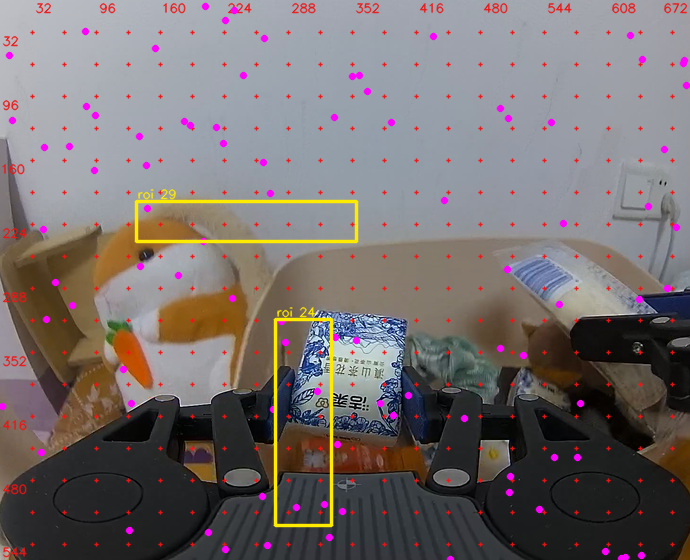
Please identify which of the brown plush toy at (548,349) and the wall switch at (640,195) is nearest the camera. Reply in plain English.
Pretty sure it's the brown plush toy.
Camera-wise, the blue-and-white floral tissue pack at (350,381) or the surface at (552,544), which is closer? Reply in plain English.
That would be the surface at (552,544).
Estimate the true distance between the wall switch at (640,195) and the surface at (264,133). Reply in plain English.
It's about 20.9 in.
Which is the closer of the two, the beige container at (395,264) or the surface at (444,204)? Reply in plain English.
The beige container at (395,264) is in front.
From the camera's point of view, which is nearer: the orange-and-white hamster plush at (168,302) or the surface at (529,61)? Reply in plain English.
Looks like the orange-and-white hamster plush at (168,302).
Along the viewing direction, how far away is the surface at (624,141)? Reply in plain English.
It's about 13.7 in away.
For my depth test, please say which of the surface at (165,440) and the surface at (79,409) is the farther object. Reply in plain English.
The surface at (79,409) is further.
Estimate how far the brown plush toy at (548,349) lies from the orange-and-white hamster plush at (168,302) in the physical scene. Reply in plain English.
Around 10.3 in.
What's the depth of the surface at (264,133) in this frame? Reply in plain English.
I'd estimate 12.5 in.
